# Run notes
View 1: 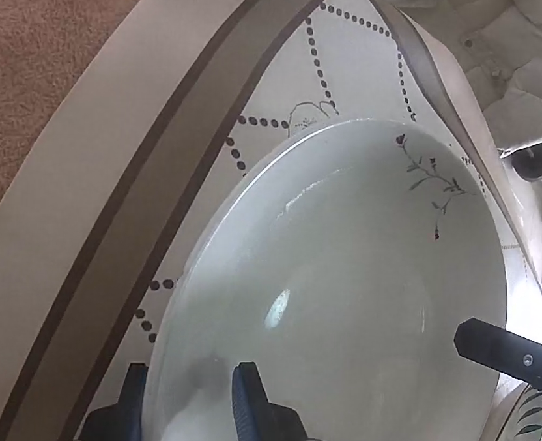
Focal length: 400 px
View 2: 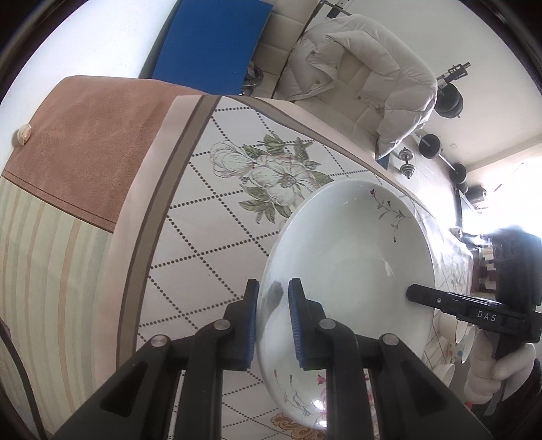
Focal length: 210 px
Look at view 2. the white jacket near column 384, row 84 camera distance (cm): 53.5
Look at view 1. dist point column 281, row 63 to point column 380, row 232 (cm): 8.1
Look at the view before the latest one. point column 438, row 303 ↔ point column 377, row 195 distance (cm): 7.8
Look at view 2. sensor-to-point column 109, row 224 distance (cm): 17.7
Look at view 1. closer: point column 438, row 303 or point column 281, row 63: point column 281, row 63
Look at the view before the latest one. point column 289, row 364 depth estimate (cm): 14.3
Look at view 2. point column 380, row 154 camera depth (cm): 77.8
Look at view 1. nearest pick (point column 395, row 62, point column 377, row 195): point column 377, row 195
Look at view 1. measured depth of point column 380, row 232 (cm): 16.7
